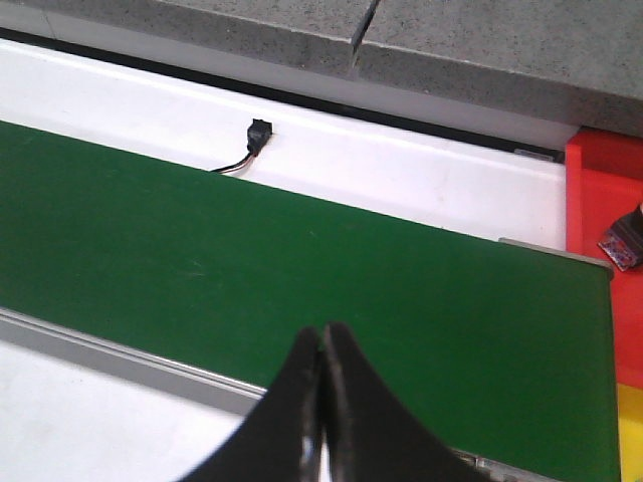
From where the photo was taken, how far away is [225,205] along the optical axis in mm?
366

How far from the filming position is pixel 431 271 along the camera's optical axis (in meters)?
0.337

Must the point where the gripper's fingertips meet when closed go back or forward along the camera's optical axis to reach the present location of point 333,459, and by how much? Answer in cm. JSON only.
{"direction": "back", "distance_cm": 3.3}

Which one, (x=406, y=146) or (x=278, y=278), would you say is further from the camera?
(x=406, y=146)

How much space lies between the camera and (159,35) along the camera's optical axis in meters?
0.520

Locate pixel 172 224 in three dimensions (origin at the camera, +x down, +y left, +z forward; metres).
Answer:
(-0.004, 0.105, 0.355)

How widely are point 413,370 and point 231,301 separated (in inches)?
4.77

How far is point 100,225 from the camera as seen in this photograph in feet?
1.162

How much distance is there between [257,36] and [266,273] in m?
0.261

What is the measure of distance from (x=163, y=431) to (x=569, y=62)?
1.459 feet

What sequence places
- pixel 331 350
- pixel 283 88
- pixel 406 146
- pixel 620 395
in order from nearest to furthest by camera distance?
pixel 331 350 < pixel 620 395 < pixel 406 146 < pixel 283 88

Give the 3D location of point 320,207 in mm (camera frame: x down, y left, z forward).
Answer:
(-17, -2, 366)

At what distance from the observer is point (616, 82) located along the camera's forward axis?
1.391ft

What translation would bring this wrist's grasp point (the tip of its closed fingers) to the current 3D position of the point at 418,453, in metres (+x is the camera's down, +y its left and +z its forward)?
(-0.003, -0.010, -0.052)

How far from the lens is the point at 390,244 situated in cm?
34.9

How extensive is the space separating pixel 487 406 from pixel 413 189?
0.234 m

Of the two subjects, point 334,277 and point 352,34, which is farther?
point 352,34

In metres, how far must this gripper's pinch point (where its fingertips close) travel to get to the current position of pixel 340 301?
0.206

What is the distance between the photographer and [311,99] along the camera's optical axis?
0.543 m

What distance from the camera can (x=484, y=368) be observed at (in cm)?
29.8

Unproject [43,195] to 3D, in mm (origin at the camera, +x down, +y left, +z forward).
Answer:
(-26, 204, 371)

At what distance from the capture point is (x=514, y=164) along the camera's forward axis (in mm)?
495

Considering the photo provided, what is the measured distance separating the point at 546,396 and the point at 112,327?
0.263 meters

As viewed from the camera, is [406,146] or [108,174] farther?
[406,146]

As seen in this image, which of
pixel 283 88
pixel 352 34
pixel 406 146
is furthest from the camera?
pixel 283 88

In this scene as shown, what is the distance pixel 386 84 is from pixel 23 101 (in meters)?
0.387

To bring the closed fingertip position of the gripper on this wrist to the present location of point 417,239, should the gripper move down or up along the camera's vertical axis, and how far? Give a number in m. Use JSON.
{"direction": "up", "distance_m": 0.025}
